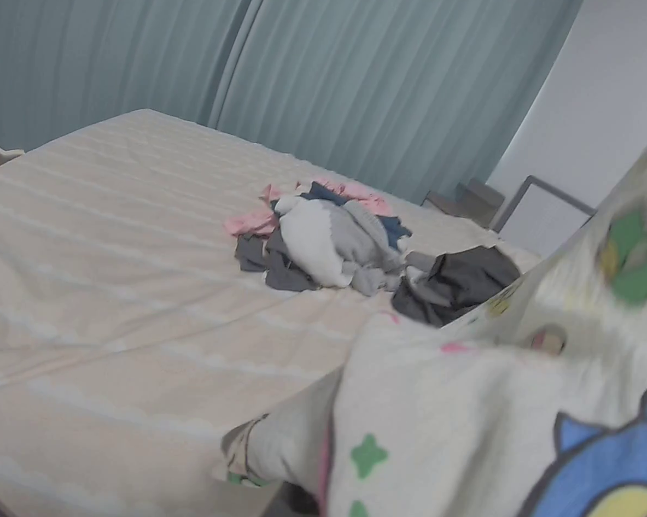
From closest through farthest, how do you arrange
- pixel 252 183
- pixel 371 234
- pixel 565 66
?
pixel 371 234, pixel 252 183, pixel 565 66

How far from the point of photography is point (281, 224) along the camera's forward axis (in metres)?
0.455

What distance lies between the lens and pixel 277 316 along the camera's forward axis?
371 millimetres

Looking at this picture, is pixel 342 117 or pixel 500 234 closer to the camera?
pixel 342 117

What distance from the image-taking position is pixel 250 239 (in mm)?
471

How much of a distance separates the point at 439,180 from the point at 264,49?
1.271 meters

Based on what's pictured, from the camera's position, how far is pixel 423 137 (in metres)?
1.499

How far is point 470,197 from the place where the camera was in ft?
5.826

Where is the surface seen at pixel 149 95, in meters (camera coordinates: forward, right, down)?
(1.123, -0.836, -0.748)

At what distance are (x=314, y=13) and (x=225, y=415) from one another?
148.5cm

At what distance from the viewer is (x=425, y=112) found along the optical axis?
139.8cm

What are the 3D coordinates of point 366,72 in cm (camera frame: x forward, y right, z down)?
(124.1, 19.3, -92.9)

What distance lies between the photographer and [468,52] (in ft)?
3.998

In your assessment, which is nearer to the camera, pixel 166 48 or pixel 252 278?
pixel 252 278

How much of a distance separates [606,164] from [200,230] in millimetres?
1753

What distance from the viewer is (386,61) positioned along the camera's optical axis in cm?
122.0

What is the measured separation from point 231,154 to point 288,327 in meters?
0.715

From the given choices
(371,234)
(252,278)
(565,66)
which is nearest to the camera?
(252,278)

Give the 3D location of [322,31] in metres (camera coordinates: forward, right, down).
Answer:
(1.096, -0.035, -1.045)

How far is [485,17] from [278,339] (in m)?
1.869

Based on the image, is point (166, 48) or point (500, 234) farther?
point (500, 234)

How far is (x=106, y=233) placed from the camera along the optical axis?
1.210ft

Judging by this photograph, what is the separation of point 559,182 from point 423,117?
86.9cm
